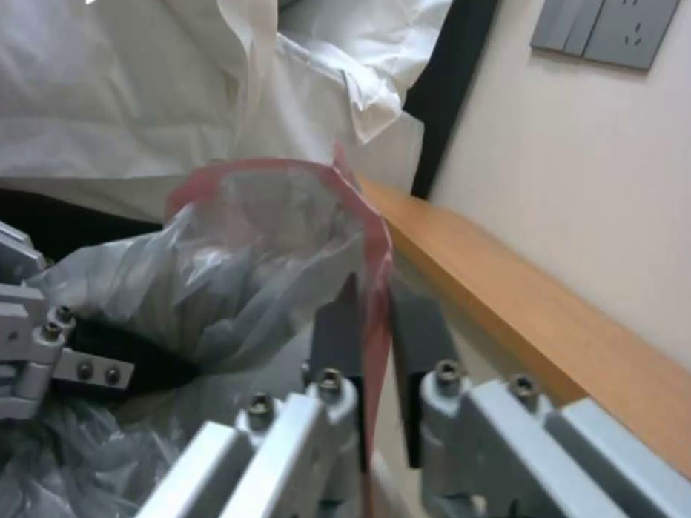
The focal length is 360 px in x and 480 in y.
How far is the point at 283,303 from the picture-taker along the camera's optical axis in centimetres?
15.3

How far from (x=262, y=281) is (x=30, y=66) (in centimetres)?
27.5

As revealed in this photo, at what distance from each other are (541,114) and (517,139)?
1.75 inches

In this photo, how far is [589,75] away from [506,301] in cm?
40.4

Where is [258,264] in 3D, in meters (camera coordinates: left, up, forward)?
(0.037, -0.002, 0.155)

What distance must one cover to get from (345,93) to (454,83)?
0.249 meters

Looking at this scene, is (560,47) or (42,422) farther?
(560,47)

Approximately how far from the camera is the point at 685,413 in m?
0.265

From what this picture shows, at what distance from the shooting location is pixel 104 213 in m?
0.363

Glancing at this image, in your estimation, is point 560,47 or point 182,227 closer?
point 182,227

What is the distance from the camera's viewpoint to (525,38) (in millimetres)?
605

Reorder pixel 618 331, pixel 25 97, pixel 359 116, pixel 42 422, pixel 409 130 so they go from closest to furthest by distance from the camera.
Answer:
1. pixel 42 422
2. pixel 25 97
3. pixel 618 331
4. pixel 359 116
5. pixel 409 130

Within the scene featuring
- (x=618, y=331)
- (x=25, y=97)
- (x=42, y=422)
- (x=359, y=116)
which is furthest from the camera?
(x=359, y=116)

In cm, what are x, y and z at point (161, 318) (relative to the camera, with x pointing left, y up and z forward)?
(8.1, -1.9, 15.7)

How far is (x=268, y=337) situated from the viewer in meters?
0.154

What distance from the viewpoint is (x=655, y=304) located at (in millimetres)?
454

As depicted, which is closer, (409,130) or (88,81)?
(88,81)

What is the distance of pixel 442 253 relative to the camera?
33.4 centimetres

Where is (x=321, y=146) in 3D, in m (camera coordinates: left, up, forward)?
(0.035, 0.122, 0.520)

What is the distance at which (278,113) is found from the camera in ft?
1.525

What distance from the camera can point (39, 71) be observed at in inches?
11.18

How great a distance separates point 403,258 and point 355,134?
0.831 ft

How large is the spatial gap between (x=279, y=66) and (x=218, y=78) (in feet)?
0.432
